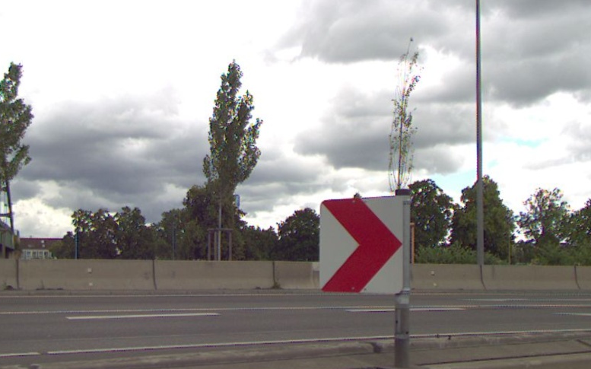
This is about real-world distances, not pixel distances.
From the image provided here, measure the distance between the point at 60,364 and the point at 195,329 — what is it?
3614 mm

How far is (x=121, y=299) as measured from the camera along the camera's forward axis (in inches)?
608

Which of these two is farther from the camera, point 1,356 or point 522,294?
point 522,294

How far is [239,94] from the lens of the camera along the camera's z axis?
2341cm

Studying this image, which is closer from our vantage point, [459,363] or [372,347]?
[459,363]

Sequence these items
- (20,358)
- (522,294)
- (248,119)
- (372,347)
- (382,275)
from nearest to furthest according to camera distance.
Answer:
(382,275) < (20,358) < (372,347) < (522,294) < (248,119)

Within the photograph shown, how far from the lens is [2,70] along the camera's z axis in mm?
21234

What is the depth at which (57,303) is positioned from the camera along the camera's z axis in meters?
14.0

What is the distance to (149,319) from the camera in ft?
39.7

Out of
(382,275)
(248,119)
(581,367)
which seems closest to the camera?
(382,275)

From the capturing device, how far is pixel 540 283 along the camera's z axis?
24259 millimetres

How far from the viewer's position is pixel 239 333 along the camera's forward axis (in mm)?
10865

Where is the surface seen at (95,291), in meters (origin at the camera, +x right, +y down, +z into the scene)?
(-4.70, 2.40, 16.99)

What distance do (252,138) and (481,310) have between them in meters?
10.2

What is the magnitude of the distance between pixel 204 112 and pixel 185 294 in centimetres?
751

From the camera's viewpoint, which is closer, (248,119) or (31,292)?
(31,292)

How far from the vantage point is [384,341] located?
10668 millimetres

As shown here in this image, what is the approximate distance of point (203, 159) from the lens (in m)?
23.3

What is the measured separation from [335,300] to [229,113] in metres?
9.12

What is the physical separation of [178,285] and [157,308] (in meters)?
5.07

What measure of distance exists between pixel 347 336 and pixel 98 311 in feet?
15.5

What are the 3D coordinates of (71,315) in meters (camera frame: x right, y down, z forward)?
(-3.81, 2.13, 12.29)

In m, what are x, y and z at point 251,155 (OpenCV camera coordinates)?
(-1.41, -0.83, 23.04)
